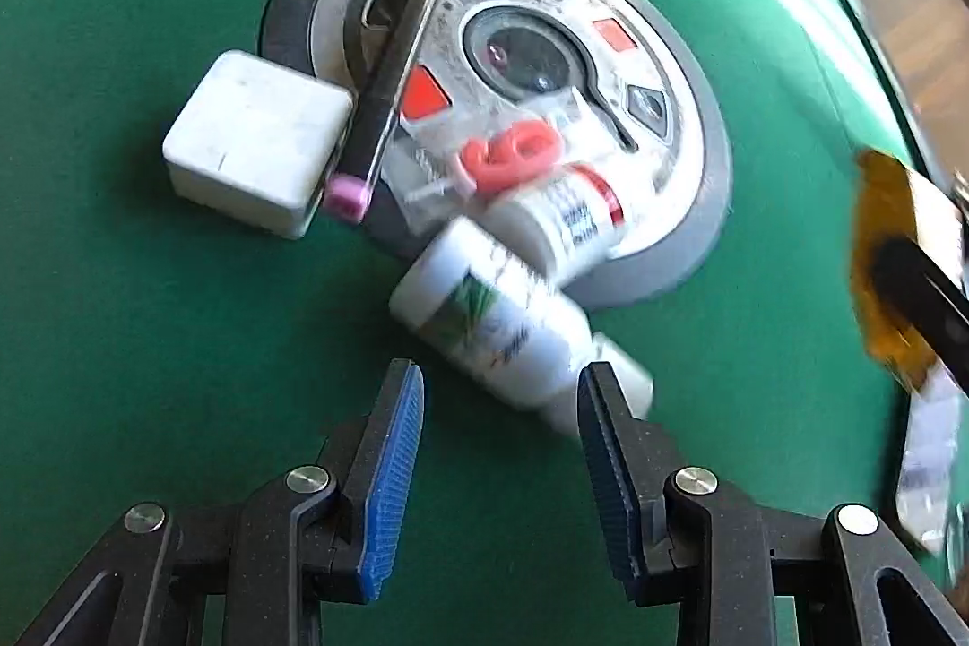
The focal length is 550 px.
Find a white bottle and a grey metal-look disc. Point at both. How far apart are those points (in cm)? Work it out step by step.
White bottle: at (506, 326), depth ≈ 14.8 cm
Grey metal-look disc: at (685, 129), depth ≈ 26.3 cm
Offset in the image plane ≈ 12.2 cm
Depth offset = 26.3 − 14.8 = 11.5 cm
Total distance = √(offset in the image plane² + depth offset²) = √(12.2² + 11.5²) = 16.8 cm
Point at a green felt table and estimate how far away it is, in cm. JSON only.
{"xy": [57, 290], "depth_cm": 12.8}
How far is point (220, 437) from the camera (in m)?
0.13
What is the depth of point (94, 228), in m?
0.14
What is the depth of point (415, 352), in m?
0.17
